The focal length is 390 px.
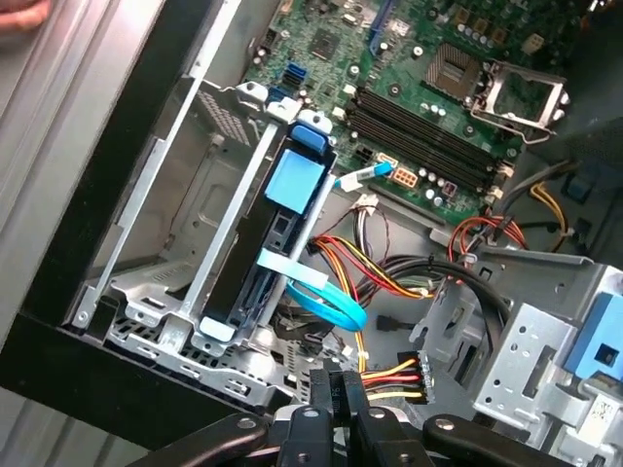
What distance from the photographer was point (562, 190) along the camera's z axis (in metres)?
0.354

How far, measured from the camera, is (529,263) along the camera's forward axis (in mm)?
259

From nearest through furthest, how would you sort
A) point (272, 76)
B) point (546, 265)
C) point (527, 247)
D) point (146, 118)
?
point (146, 118) → point (546, 265) → point (527, 247) → point (272, 76)

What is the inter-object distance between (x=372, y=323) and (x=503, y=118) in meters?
0.212

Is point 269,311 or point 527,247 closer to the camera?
point 269,311

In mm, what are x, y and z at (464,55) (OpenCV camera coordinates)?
(134, -160, 333)

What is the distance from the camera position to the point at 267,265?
0.182 meters

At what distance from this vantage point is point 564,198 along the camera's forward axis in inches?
14.00

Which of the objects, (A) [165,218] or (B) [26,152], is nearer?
(A) [165,218]

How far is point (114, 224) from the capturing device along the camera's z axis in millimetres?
175

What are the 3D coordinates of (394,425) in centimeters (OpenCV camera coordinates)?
(2.2, 5.0, 10.3)

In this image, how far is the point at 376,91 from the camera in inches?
13.04

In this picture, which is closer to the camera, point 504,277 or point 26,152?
point 504,277

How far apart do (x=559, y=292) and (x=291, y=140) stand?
6.95 inches

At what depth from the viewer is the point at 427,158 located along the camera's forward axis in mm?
330

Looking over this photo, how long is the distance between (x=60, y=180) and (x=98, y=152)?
8.34 inches

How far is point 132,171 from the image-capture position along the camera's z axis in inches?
6.73

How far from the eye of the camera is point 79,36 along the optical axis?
333mm

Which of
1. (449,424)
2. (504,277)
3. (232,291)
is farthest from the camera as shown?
(504,277)

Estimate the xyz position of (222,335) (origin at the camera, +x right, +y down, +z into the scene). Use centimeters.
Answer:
(-4.3, 4.7, 18.5)

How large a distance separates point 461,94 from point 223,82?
203mm

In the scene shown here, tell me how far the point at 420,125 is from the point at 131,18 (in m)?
0.269
